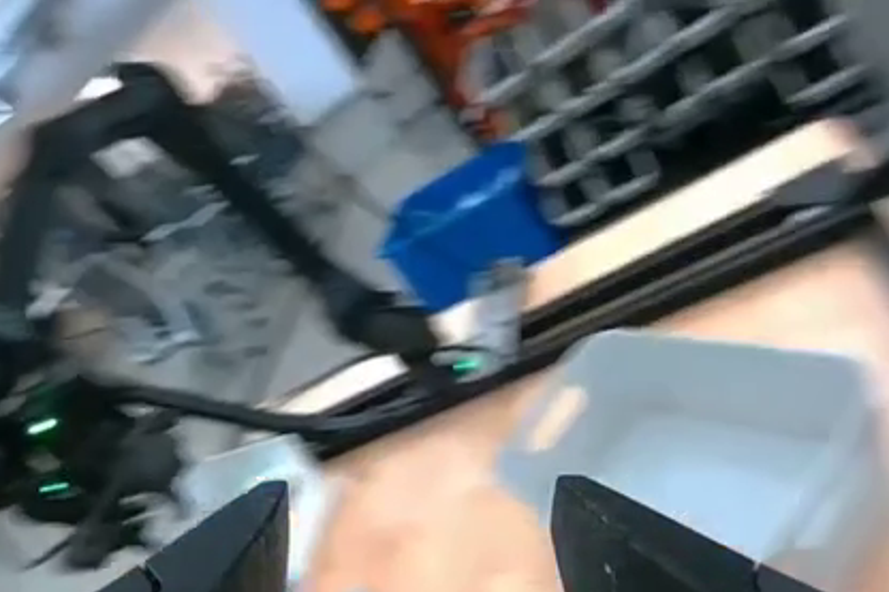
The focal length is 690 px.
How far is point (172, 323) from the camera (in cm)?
369.3
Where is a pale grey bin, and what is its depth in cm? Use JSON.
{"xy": [714, 447], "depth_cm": 44.9}
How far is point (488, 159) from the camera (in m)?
2.347
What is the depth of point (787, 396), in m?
0.381
